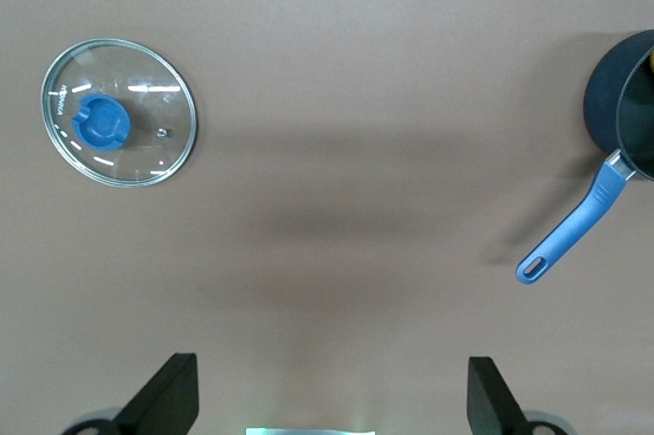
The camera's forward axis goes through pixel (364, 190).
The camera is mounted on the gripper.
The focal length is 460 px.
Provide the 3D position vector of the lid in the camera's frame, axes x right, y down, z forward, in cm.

-26.0, -6.5, 48.5

